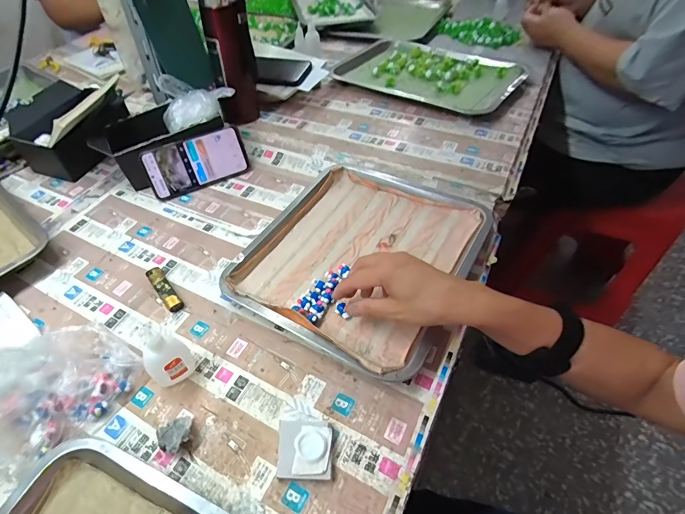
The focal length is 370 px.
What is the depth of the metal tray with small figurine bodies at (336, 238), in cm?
48.9
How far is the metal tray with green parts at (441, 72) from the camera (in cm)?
73.4
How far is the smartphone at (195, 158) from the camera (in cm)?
60.5
